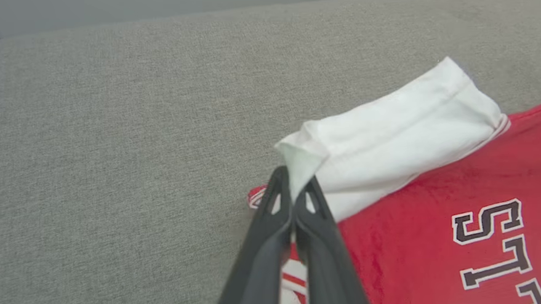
the sleeve located at column 399, row 128 depth estimate - 125 millimetres
distance from camera to the spot at pixel column 47, row 302 - 180 millimetres
viewer distance to the spot at pixel column 325, row 50 - 308 millimetres
true distance the spot at pixel column 325, row 50 to the sleeve located at column 399, row 128 - 206 millimetres
the spot at pixel column 175, row 226 depth value - 206 millimetres
the spot at pixel column 365, row 76 depth from viewpoint - 290 millimetres
the spot at pixel column 80, row 154 camera range - 227 millimetres
depth of the spot at pixel column 96, row 210 - 208 millimetres
